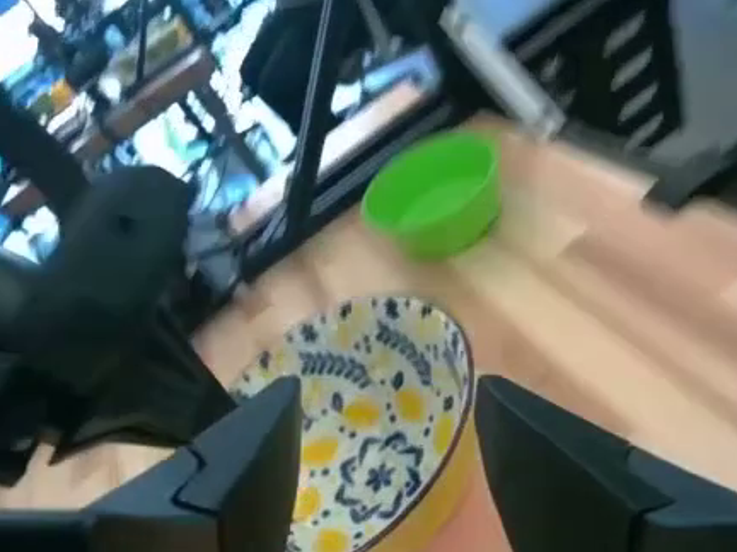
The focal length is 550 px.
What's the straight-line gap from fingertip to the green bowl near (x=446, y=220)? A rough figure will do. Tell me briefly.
approx 33 centimeters
